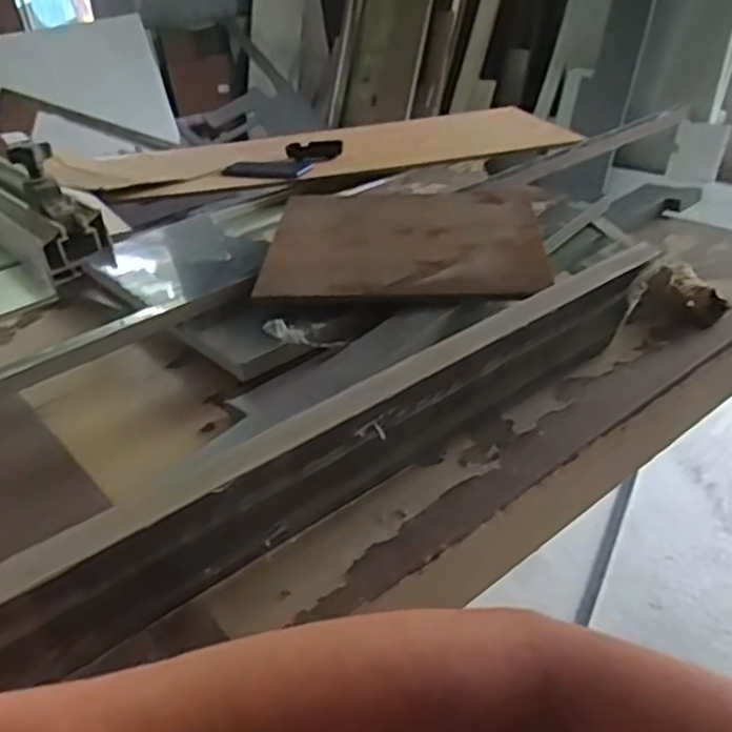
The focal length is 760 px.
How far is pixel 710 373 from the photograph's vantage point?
0.646m

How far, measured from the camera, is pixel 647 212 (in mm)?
966

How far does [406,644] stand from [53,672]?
0.209 m

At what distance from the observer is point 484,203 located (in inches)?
33.27

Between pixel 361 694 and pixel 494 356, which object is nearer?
pixel 361 694

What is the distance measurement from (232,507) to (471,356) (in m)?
0.185

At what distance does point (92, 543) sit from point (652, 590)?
4.839 ft

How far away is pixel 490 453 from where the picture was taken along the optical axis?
1.796ft

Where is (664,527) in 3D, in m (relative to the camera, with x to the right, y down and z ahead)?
(0.682, 0.369, 1.735)

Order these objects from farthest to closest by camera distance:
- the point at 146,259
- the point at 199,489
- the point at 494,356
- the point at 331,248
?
1. the point at 146,259
2. the point at 331,248
3. the point at 494,356
4. the point at 199,489

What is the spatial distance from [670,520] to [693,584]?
0.625 feet

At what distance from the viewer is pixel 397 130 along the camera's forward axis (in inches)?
64.46

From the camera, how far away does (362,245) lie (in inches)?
31.77

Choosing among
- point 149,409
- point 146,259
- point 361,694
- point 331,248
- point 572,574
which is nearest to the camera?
point 361,694

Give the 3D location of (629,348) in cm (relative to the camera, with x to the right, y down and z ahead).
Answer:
(23.1, -1.5, 66.6)

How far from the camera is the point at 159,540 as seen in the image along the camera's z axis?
358 millimetres

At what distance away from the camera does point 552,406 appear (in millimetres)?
596

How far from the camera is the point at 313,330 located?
2.204ft

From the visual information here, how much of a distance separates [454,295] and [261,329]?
0.576 ft

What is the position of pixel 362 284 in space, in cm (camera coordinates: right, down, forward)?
(-0.3, -7.6, 71.2)

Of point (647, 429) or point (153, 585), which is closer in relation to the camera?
point (153, 585)

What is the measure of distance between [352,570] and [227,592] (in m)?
0.076
